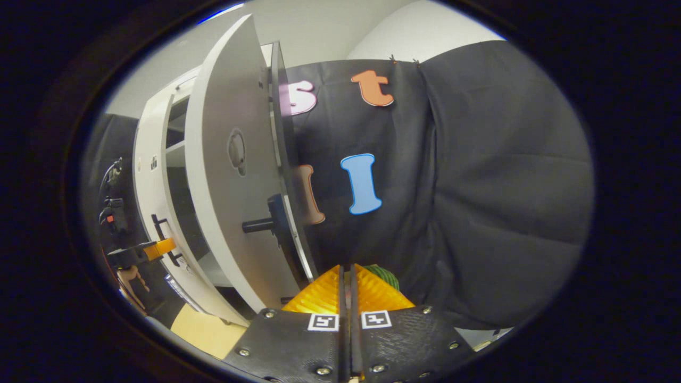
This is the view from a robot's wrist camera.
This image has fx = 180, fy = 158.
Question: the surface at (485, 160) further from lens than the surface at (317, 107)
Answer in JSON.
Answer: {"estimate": false}

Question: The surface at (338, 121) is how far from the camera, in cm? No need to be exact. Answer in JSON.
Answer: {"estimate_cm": 74}

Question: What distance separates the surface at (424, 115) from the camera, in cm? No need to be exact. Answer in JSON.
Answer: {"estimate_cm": 76}

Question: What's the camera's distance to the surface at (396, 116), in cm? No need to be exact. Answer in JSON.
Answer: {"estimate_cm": 79}

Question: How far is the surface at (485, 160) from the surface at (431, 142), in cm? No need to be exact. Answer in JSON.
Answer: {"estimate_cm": 35}

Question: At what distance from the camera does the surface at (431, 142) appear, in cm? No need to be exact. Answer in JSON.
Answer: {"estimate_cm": 82}

